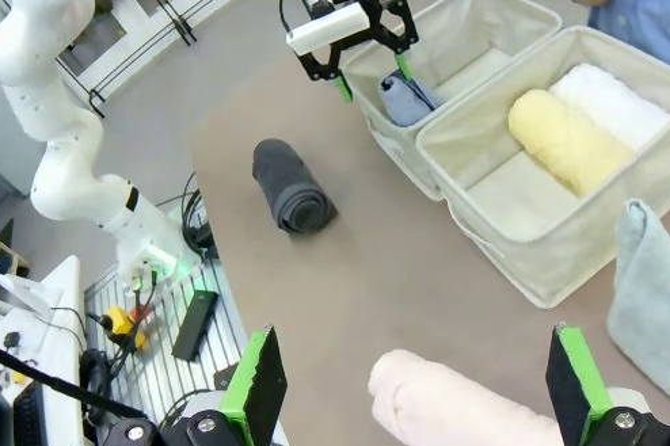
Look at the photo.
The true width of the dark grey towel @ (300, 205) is 7.5cm.
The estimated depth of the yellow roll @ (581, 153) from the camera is 55.2cm.
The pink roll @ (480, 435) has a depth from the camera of 41.7cm.
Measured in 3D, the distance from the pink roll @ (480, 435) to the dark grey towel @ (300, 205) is 40.9cm.
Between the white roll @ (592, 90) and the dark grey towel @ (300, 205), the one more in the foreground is the white roll.
